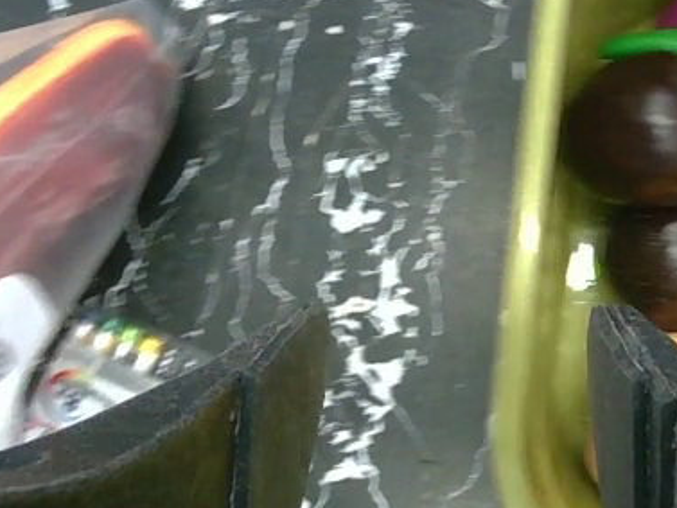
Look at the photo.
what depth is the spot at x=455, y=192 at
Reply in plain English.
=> About 401 mm.
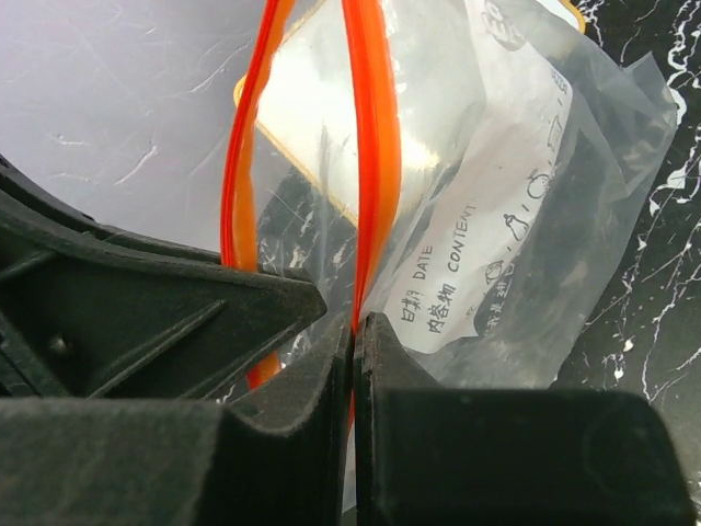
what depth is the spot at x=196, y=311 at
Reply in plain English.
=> About 154 mm.
